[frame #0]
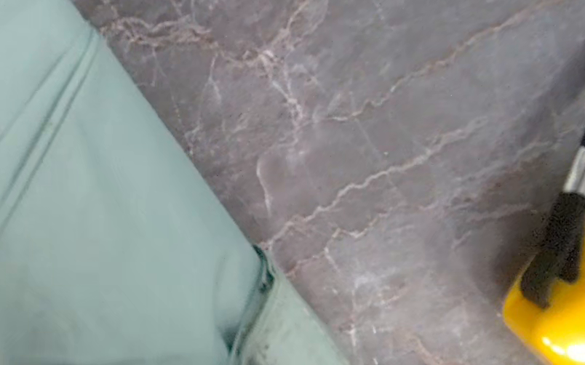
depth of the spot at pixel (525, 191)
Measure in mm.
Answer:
153 mm
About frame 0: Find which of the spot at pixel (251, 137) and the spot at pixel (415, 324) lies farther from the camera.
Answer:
the spot at pixel (415, 324)
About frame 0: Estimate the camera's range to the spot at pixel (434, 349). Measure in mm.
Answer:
154 mm
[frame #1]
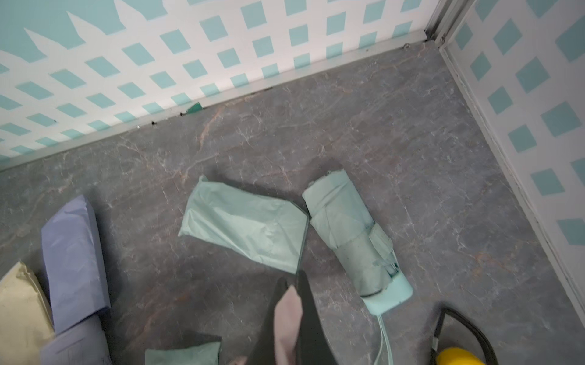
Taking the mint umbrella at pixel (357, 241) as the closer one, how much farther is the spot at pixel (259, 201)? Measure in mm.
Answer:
52 mm
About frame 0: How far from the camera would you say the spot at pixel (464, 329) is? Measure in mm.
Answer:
156 mm
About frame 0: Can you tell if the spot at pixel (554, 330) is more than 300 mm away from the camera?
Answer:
no
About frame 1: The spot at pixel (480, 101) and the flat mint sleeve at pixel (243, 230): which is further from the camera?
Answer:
the spot at pixel (480, 101)
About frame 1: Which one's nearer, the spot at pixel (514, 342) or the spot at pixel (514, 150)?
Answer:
the spot at pixel (514, 342)
